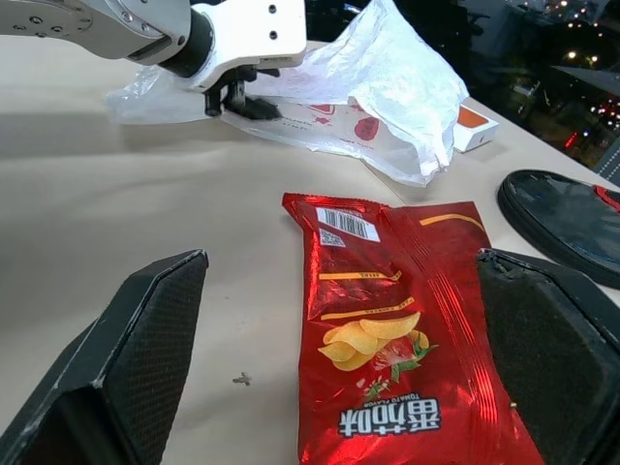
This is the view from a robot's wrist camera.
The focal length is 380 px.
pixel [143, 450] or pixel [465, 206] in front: pixel [143, 450]
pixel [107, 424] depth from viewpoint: 0.057 m
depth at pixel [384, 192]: 0.344 m
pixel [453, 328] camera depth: 0.180 m
